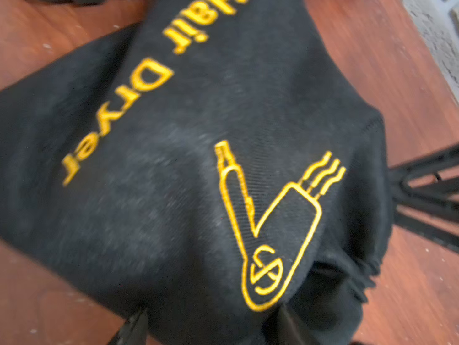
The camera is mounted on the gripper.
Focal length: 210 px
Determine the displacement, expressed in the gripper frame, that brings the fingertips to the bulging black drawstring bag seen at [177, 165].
1.6 cm left; 5.6 cm up; 2.6 cm forward

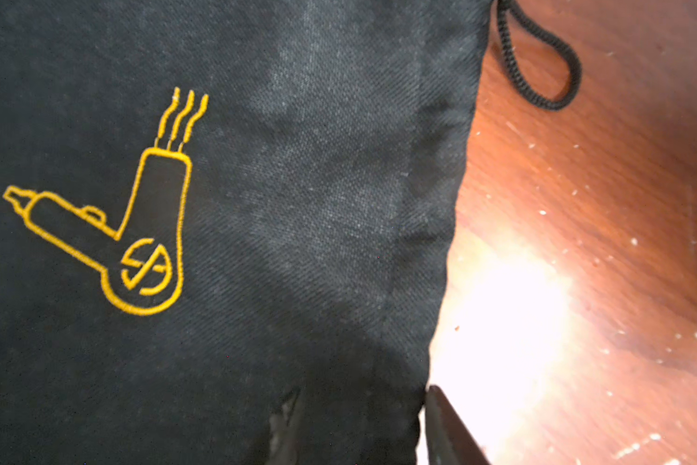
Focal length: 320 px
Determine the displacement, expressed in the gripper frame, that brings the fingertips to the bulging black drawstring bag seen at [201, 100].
5.5 cm left; 7.3 cm up; 4.8 cm forward

